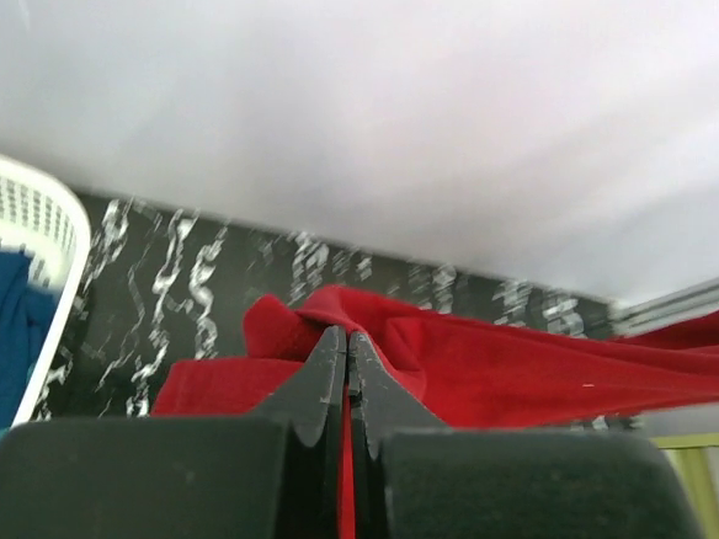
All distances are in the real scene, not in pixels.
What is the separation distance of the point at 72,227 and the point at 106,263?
8.9cm

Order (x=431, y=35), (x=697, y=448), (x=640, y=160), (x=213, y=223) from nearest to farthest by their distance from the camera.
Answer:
(x=431, y=35), (x=640, y=160), (x=213, y=223), (x=697, y=448)

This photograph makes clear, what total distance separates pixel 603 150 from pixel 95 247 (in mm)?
545

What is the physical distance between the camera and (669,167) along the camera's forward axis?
50.8 centimetres

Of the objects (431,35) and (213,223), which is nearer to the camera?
(431,35)

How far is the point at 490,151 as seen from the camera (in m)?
0.481

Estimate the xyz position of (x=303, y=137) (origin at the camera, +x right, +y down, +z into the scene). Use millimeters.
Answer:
(-53, -126, 459)

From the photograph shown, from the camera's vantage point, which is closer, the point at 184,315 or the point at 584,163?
the point at 584,163

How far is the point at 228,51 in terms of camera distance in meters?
0.366

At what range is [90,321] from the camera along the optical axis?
1.619 feet

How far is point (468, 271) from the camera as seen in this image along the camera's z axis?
2.469 ft

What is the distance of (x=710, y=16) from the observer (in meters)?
0.343

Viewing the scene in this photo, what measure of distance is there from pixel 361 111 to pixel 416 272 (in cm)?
32.4

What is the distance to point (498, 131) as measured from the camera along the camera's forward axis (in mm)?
452

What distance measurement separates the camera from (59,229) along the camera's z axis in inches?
17.88

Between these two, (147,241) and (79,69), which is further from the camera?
(147,241)

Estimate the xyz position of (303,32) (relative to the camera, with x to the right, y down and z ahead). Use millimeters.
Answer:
(-41, -173, 351)

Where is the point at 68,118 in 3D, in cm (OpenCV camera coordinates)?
(-26.5, -13.7, 43.2)

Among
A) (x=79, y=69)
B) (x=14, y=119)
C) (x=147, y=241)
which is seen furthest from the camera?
(x=147, y=241)

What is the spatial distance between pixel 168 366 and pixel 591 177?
0.501 metres

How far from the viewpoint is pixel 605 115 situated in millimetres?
434

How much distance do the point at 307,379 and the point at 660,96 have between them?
448 mm

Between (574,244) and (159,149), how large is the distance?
0.543 metres
